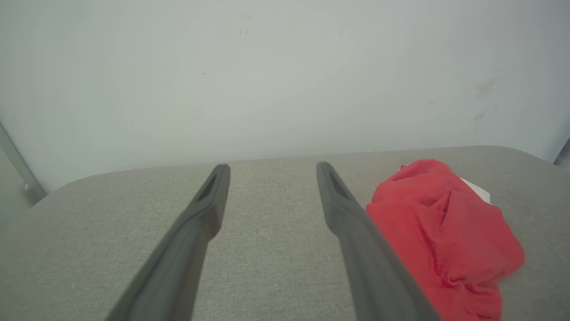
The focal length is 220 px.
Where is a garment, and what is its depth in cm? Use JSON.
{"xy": [446, 231], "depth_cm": 20.1}
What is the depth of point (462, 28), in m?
0.559
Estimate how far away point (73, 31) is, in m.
0.457
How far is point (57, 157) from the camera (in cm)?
58.9
